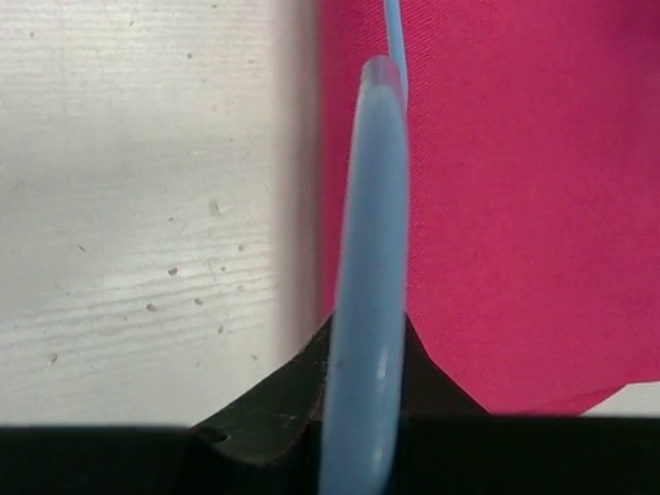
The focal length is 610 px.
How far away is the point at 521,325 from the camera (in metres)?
0.280

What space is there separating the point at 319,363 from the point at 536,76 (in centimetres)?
22.2

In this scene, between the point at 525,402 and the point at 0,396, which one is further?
the point at 525,402

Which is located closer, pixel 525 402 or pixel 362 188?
pixel 362 188

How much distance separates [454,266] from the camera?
25.9 centimetres

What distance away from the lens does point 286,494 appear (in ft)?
0.200

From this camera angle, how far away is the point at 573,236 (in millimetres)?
301

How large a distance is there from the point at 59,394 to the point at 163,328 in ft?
0.136

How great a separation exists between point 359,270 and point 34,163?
163 millimetres

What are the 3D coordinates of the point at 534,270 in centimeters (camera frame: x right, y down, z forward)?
(9.9, 1.1, 28.5)

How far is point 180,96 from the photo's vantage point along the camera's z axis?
224mm

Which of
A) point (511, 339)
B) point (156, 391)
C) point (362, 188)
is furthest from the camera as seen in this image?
point (511, 339)

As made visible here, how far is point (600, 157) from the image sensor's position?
30.6 centimetres

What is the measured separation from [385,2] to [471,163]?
0.076 meters

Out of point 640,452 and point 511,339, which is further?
point 511,339

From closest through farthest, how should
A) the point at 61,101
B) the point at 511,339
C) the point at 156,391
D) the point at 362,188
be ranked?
the point at 362,188, the point at 61,101, the point at 156,391, the point at 511,339

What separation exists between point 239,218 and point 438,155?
8.6 cm

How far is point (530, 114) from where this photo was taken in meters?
0.278

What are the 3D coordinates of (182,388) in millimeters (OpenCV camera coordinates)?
(-57, 56, 244)

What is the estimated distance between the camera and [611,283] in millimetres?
320

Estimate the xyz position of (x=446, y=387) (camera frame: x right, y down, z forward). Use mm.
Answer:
(18, 22, 93)

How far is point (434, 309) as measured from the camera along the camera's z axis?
0.253 metres

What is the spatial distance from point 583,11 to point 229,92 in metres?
0.177
